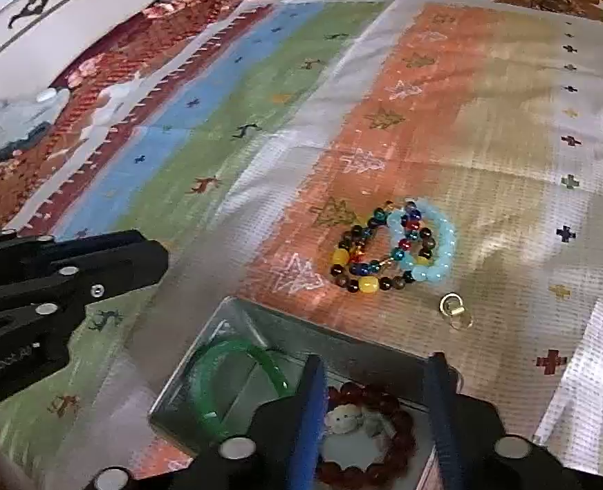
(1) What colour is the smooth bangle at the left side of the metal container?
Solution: Green
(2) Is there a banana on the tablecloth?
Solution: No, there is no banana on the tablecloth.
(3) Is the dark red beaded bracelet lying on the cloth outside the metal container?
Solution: No, the dark red beaded bracelet is inside the metal container.
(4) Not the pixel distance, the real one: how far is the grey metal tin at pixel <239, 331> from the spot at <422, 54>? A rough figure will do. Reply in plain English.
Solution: About 43 cm apart.
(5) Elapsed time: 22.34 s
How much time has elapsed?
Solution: The elapsed time is 22.34 s.
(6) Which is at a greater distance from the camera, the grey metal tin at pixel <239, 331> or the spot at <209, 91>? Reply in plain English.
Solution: That would be the spot at <209, 91>.
